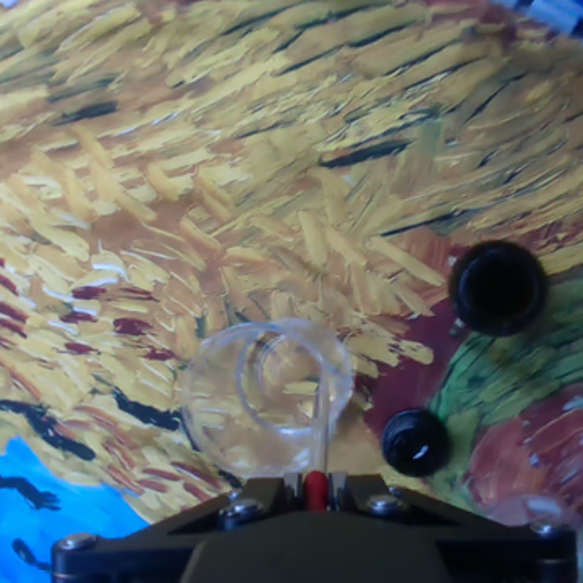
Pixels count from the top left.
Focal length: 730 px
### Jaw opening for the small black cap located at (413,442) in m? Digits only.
0.044

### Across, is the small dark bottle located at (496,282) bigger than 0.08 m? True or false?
false

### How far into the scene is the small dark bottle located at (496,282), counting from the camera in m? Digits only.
0.384

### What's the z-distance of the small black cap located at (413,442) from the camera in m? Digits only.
0.467

